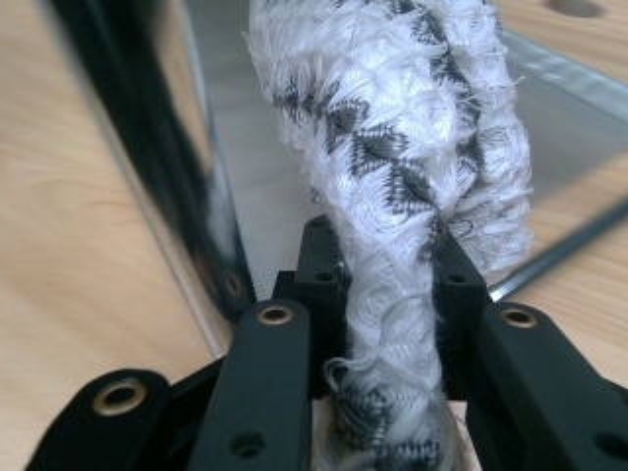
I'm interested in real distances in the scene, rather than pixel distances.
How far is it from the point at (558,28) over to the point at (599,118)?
12.9 cm

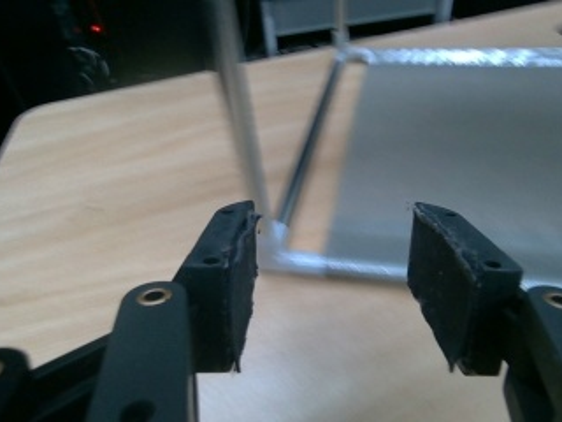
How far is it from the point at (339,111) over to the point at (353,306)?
18.3 cm

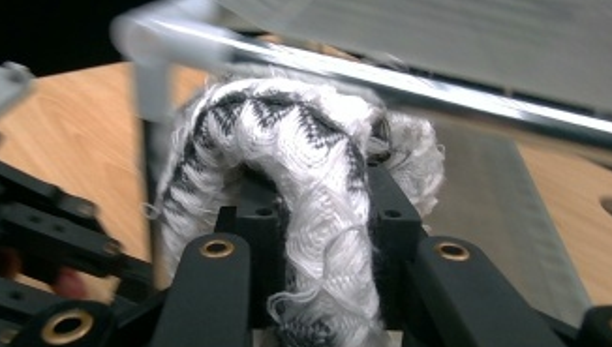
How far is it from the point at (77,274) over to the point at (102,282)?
6.1 cm

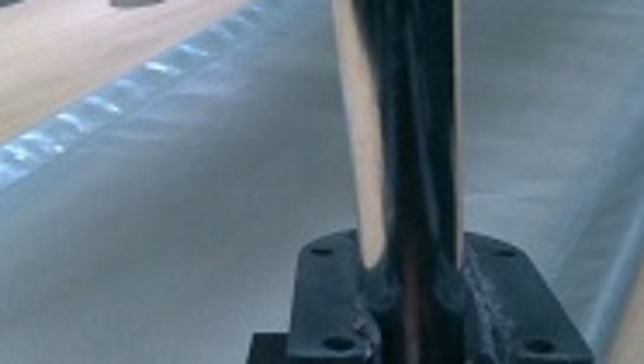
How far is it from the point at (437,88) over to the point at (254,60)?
35.9 cm

